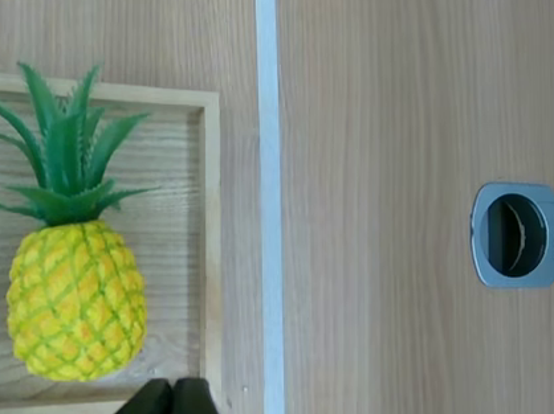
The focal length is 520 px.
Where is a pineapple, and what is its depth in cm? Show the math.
Position in the image: (77, 302)
Endpoints: (54, 94), (74, 379)
Span in the image = √((74 − 54)² + (379 − 94)²) = 286 px
True span ≈ 11.5 cm
Distance from the camera = focal length × true span ÷ span in the image = 520 × 11.5 ÷ 286 = 20.9 cm
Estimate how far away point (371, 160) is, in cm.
31.1
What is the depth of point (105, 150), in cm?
21.2
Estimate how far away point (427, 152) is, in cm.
32.2
